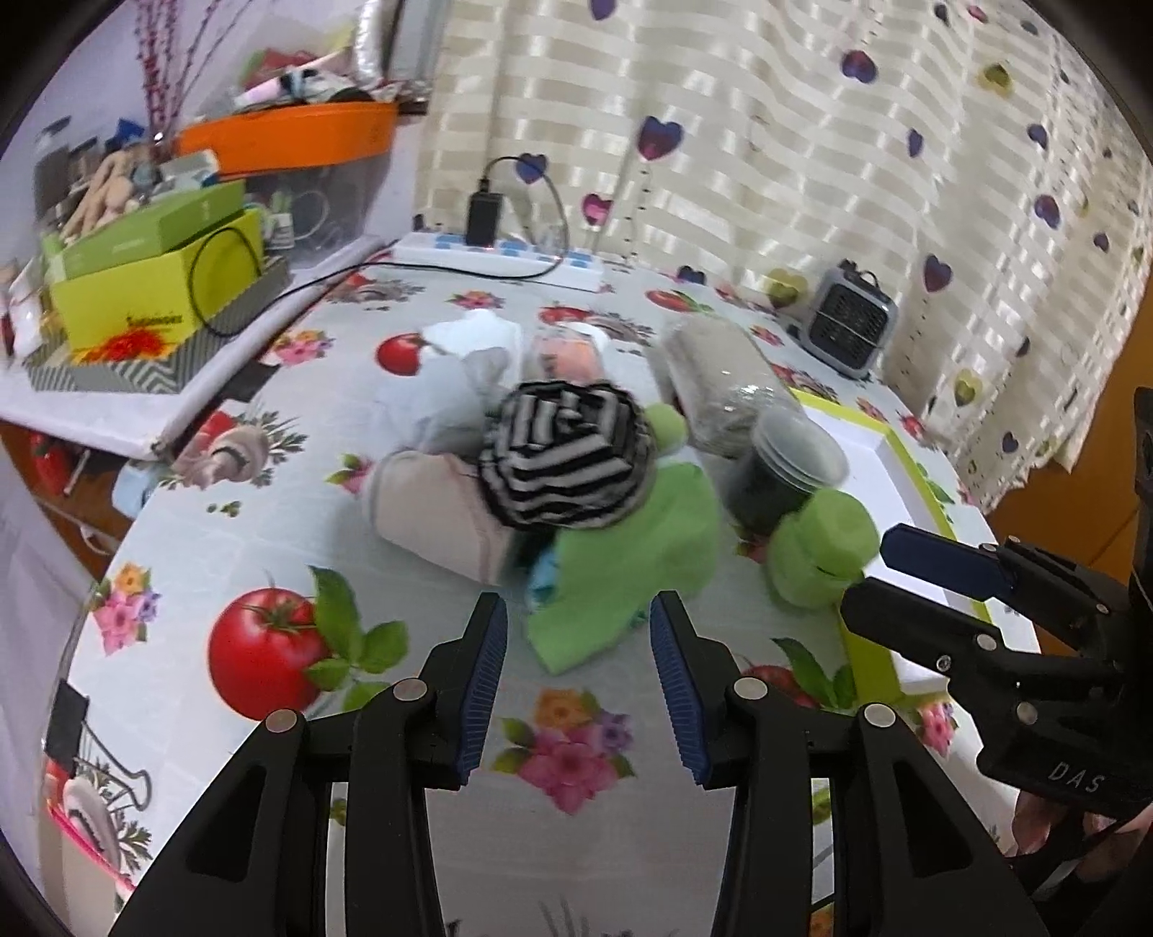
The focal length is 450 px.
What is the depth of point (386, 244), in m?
0.561
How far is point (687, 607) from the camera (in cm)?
22.2
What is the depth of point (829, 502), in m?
0.212
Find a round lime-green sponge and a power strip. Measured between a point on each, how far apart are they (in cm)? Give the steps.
Round lime-green sponge: at (670, 431), depth ≈ 24.4 cm
Power strip: at (422, 249), depth ≈ 44.4 cm
Gap in the image plane ≈ 34.1 cm
Depth gap = 44.4 - 24.4 = 20.0 cm
Distance = sqrt(gap in the image plane^2 + depth gap^2) = sqrt(34.1^2 + 20.0^2) = 39.5 cm
